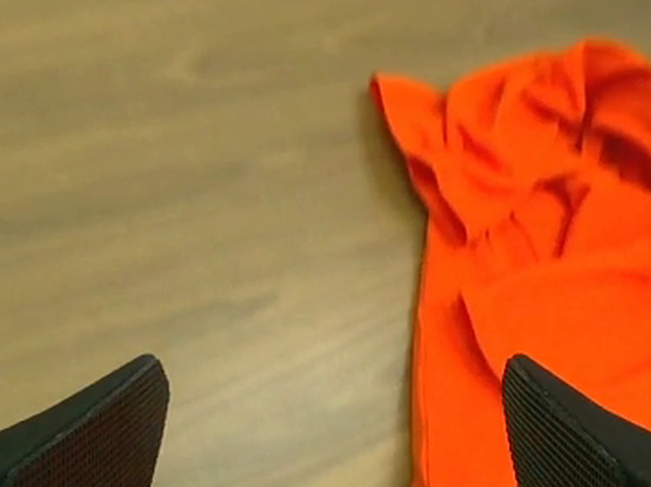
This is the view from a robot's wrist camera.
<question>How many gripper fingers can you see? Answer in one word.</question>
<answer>Two</answer>
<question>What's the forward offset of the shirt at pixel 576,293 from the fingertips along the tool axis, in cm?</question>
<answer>21.0</answer>
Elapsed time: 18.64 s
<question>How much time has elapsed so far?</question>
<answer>18.64 s</answer>
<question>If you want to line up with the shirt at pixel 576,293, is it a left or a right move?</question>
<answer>right</answer>
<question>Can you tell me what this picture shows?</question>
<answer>A crumpled bright orange-red cloth lies on a wood-grained surface, with two dark ridged gripper fingers reaching in from the bottom edge.</answer>
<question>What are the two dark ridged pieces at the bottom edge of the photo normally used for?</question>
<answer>They are gripper fingers, used for grasping and holding objects.</answer>
